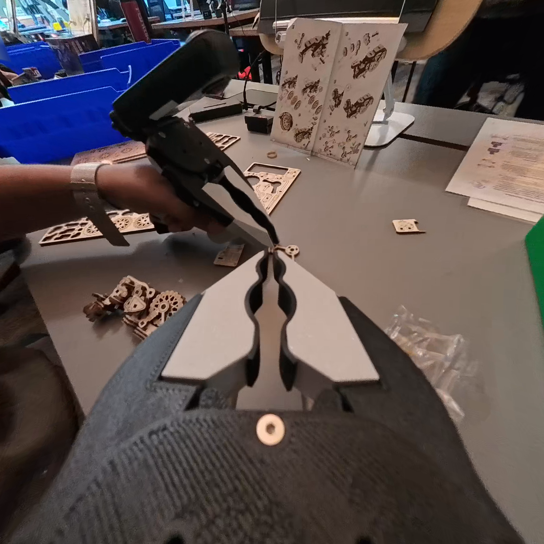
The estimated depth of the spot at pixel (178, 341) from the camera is 2.9 inches.
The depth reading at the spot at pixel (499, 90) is 89.2 inches.
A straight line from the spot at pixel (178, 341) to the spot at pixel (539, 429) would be 9.1 inches long.
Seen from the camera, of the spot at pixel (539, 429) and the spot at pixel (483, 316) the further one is the spot at pixel (483, 316).
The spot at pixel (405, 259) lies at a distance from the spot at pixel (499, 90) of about 135.1 inches.
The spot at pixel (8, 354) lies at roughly 8.3 inches from the camera.
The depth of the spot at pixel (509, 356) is 6.9 inches.
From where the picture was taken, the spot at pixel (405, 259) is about 9.6 inches away.
